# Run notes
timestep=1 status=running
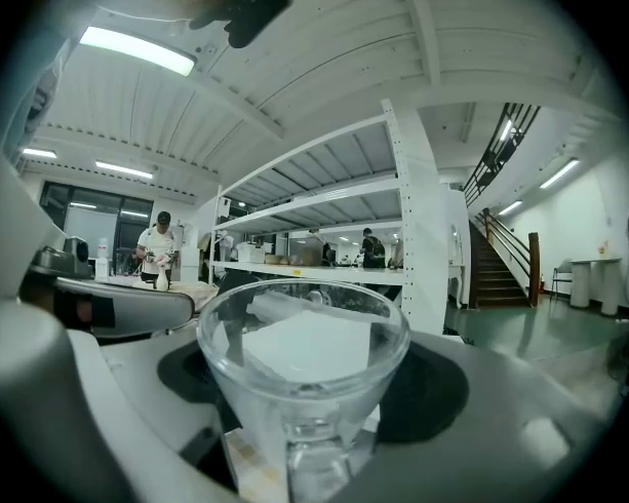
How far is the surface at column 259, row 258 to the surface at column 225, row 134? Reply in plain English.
My estimate is 196.9 centimeters.
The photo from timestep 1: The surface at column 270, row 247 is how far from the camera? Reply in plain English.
About 595.6 centimeters.
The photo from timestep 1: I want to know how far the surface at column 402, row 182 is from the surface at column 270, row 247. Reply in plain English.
Estimated: 576.0 centimeters.
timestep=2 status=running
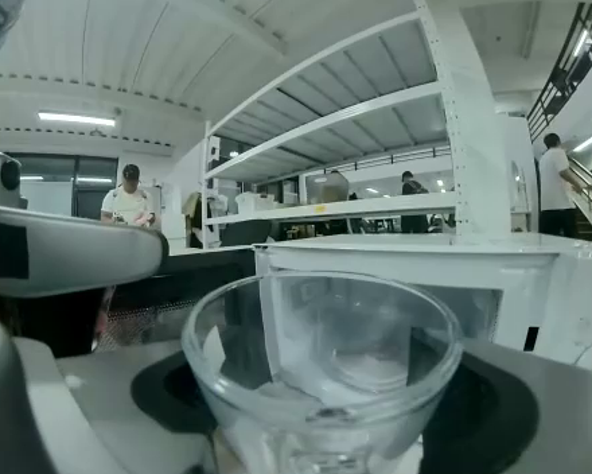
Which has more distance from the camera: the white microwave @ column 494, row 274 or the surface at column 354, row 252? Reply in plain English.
The surface at column 354, row 252 is farther.
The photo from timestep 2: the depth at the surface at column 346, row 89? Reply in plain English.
Estimated at 116.2 centimeters.
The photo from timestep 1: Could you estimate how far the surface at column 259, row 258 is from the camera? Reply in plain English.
Around 181.0 centimeters.
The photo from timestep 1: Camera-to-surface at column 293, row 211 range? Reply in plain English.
Around 112.5 centimeters.
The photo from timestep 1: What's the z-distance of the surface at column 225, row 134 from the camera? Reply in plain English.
About 181.0 centimeters.
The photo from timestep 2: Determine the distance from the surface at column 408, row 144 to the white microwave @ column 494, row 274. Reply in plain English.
My estimate is 127.9 centimeters.
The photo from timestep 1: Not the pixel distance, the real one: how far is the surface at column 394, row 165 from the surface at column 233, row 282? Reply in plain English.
Best guess: 152.0 centimeters.
